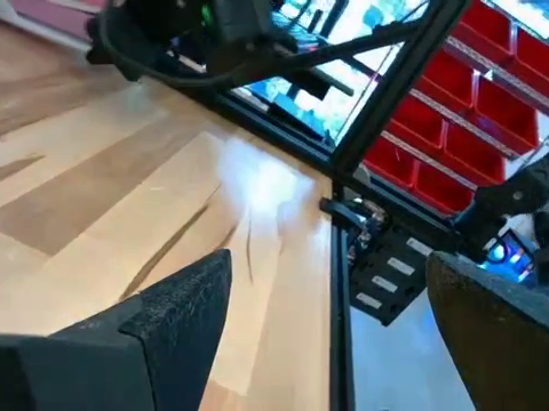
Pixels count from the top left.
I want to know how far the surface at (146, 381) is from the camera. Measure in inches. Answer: 2.7 in
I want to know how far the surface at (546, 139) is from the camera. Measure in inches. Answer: 84.9 in
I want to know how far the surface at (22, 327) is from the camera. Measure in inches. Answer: 7.0 in
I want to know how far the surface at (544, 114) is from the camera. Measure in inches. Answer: 83.0 in
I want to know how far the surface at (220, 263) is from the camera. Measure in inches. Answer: 4.1 in
